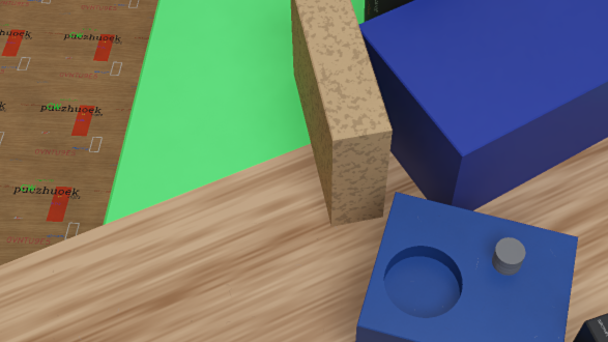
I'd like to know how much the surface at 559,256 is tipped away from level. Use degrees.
0 deg

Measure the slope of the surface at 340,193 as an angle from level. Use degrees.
90 deg

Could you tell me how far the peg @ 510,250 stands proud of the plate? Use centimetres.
1.2 centimetres

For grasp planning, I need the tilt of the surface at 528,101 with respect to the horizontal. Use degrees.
0 deg

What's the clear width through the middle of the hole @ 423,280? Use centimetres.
3.9 centimetres

